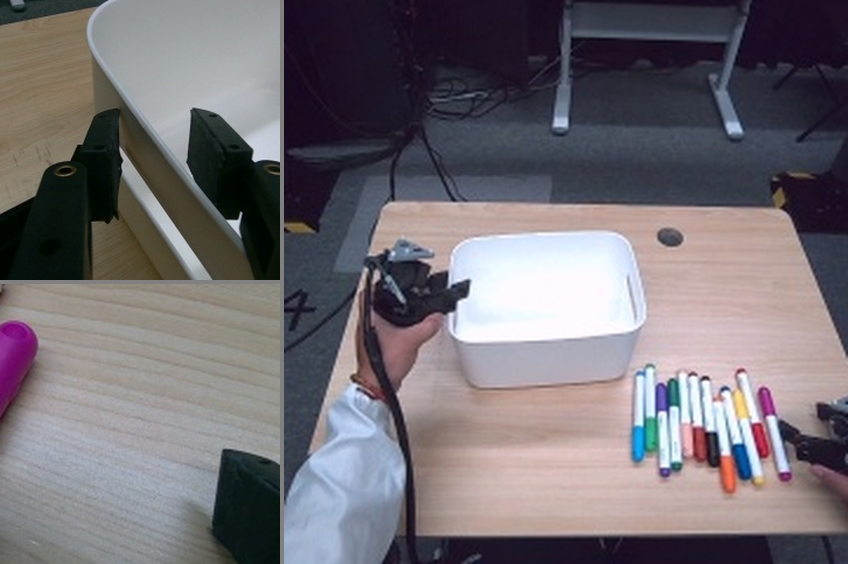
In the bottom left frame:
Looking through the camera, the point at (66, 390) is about 0.129m away.
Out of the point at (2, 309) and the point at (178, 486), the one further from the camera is the point at (2, 309).
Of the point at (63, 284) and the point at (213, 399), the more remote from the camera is the point at (63, 284).
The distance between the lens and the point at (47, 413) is 0.122m.
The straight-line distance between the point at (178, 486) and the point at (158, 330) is 0.065m.
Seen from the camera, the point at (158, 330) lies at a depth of 0.152m.
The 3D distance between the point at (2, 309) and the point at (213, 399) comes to 0.087m.
